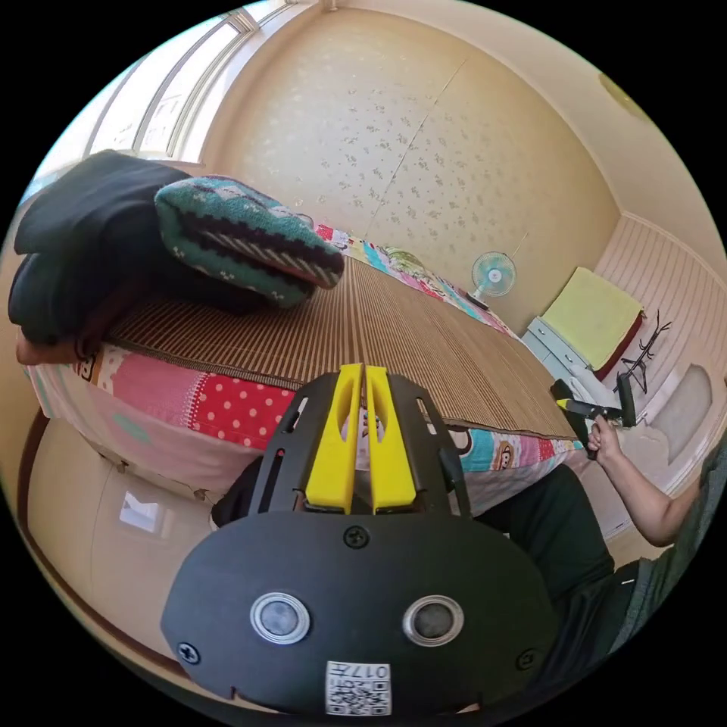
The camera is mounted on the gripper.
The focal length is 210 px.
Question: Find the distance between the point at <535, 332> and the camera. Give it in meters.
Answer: 2.466 meters.

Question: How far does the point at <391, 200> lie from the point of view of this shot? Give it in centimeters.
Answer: 164.2 centimeters.

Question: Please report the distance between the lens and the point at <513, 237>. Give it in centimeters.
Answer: 178.1 centimeters.

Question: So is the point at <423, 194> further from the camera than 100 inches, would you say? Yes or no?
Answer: No.

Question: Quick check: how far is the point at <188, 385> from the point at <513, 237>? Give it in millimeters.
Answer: 2877 millimeters.

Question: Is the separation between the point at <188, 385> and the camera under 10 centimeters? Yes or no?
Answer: No.

